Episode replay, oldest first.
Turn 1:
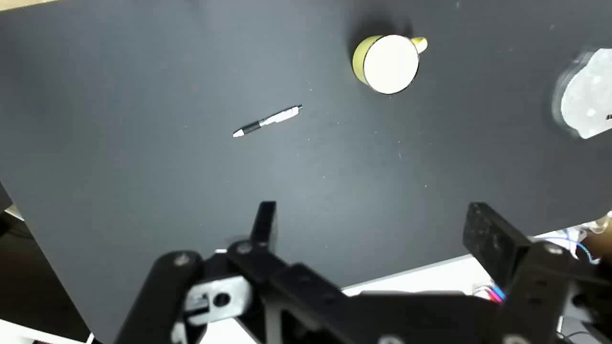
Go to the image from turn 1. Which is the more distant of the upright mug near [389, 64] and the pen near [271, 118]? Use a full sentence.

From the camera's viewpoint, the farther of the upright mug near [389, 64] and the pen near [271, 118] is the pen.

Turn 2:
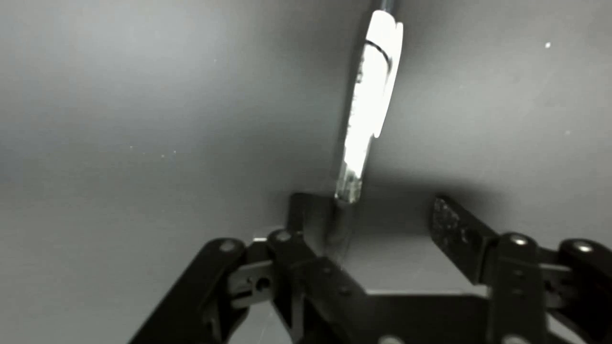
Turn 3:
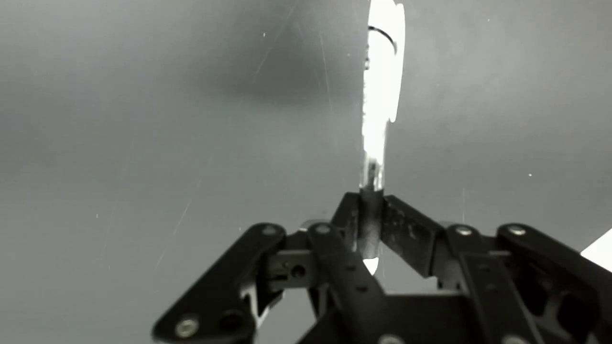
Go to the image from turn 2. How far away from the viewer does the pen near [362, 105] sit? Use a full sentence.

The pen near [362, 105] has a depth from the camera of 14.9 cm.

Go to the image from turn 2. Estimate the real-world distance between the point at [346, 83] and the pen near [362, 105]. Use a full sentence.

The distance of the point at [346, 83] from the pen near [362, 105] is about 1.2 cm.

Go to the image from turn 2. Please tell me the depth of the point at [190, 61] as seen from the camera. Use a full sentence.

The range from the camera to the point at [190, 61] is 15.0 cm.

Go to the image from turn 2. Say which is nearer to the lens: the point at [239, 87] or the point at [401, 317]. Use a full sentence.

The point at [239, 87] and the point at [401, 317] differ in depth, and the closer of them is the point at [401, 317].

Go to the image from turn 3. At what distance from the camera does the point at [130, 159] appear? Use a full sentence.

From where the picture was taken, the point at [130, 159] is about 29.9 cm away.

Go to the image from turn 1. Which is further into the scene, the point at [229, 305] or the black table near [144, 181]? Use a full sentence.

Of the point at [229, 305] and the black table near [144, 181], the one with the larger depth is the black table near [144, 181].

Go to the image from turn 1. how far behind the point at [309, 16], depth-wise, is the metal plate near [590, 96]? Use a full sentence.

Along the optical axis, the metal plate near [590, 96] is offset behind the point at [309, 16] by 14.4 cm.

